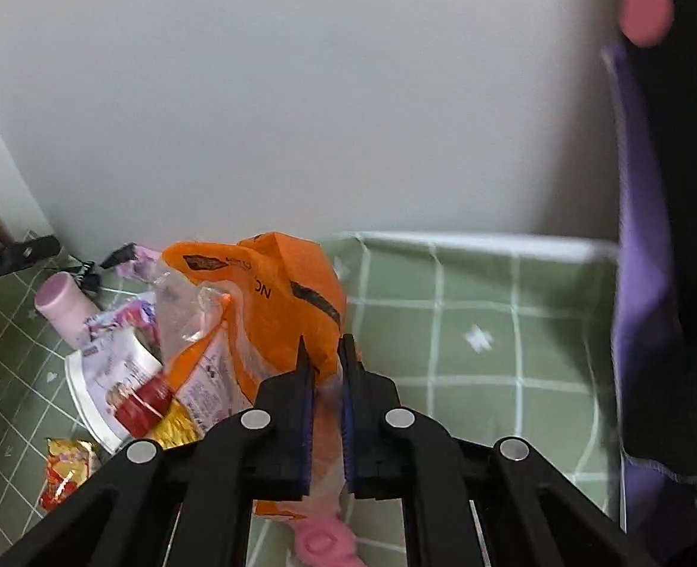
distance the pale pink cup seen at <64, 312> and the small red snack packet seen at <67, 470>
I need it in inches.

5.8 in.

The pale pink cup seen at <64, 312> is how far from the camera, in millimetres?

267 mm.

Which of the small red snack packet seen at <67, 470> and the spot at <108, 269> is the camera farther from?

The spot at <108, 269>.

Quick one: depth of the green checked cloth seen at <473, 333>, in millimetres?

193 mm.

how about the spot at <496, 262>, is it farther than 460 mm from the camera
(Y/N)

N.

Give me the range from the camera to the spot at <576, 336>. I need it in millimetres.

181 mm.

